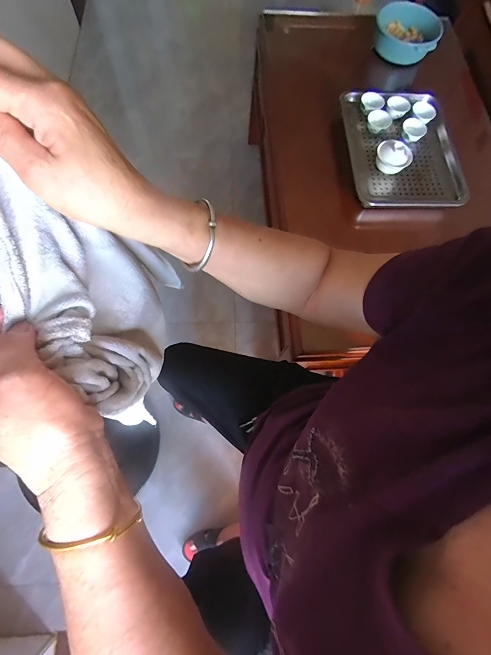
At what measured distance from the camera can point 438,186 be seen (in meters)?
0.80

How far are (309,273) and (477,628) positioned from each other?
10.57 inches

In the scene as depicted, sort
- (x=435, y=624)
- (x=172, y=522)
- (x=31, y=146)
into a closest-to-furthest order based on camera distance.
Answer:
(x=435, y=624) < (x=31, y=146) < (x=172, y=522)

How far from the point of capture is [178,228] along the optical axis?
242 mm

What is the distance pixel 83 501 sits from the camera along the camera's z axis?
196mm

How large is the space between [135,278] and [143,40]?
209.4 cm

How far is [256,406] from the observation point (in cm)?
56.8

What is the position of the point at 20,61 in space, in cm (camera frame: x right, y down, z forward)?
(-13.4, -15.8, 18.3)

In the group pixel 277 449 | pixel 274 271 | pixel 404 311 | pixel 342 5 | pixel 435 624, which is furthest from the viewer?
pixel 342 5

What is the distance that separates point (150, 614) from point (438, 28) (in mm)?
1430

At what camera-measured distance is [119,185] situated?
0.672 feet

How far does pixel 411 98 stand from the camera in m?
0.85

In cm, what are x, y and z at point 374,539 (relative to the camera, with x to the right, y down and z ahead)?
(7.7, 12.7, 18.7)

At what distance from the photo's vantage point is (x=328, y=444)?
256mm

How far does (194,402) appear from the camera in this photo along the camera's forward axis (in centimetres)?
62.1

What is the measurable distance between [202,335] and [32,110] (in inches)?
38.15

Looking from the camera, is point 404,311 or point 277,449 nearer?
point 404,311

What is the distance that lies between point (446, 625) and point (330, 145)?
0.93 m

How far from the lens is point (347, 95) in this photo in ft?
2.79

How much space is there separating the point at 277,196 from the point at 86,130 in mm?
778

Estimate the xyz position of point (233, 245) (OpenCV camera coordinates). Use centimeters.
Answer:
(-1.1, -7.4, 27.9)

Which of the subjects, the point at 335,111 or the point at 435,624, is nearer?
the point at 435,624

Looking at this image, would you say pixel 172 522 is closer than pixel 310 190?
No
